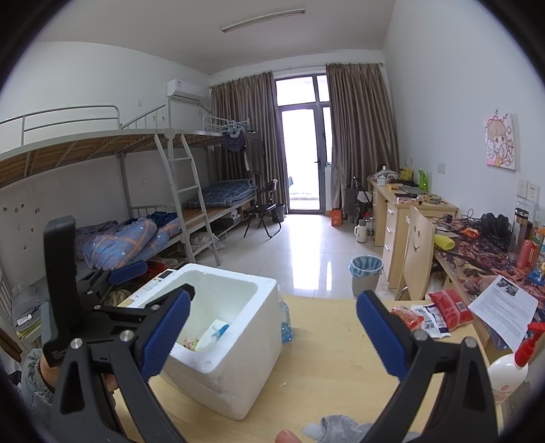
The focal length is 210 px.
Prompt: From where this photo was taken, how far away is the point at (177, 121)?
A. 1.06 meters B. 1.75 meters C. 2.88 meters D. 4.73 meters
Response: C. 2.88 meters

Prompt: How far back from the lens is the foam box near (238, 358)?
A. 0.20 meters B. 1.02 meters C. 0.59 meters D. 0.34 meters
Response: A. 0.20 meters

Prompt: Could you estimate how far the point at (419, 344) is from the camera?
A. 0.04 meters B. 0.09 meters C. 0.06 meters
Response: C. 0.06 meters

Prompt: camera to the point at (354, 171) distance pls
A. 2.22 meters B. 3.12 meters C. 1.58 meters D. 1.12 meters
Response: B. 3.12 meters

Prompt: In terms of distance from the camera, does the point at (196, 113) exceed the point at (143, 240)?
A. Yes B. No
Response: A. Yes

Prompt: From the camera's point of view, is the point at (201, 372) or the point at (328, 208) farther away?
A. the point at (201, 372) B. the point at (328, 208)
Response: B. the point at (328, 208)

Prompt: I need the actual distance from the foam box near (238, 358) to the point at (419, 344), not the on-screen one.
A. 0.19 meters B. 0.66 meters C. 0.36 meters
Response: A. 0.19 meters

